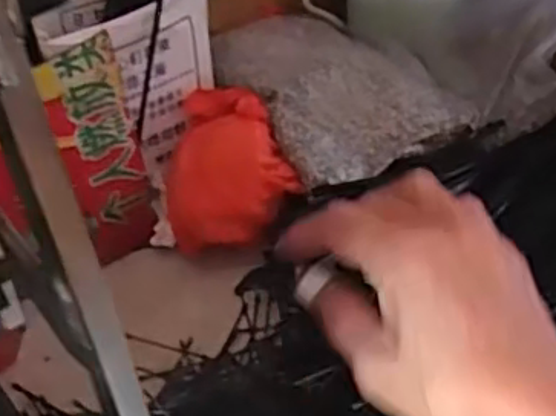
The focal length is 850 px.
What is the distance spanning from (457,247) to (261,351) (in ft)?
0.64

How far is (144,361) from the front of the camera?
1.574 feet

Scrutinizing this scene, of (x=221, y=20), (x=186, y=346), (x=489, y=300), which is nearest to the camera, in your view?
(x=489, y=300)

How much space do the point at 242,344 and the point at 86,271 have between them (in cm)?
30.4

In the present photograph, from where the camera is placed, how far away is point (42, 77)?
0.48 m

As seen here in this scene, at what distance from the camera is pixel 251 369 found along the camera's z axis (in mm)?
472

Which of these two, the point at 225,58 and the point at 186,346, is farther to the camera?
the point at 225,58

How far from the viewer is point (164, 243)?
562 mm

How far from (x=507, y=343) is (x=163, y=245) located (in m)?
0.30

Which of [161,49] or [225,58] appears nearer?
[161,49]

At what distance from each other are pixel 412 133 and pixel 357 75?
0.179 feet

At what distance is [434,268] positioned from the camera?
310 mm

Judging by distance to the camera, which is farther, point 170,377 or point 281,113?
point 281,113

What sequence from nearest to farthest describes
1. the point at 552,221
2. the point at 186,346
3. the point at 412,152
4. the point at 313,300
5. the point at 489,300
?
the point at 489,300 → the point at 313,300 → the point at 552,221 → the point at 186,346 → the point at 412,152

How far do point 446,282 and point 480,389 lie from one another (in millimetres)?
38

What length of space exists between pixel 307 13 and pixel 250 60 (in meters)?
0.11

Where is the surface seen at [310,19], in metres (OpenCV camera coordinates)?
(0.024, -0.142, 0.633)

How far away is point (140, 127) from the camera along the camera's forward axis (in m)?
0.54

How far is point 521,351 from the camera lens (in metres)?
0.30

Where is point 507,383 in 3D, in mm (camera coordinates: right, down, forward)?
(78, 59, 297)

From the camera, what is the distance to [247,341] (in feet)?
1.62

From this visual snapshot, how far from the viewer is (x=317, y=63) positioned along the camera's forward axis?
560 mm

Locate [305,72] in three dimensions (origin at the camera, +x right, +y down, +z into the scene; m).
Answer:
(0.018, -0.088, 0.552)
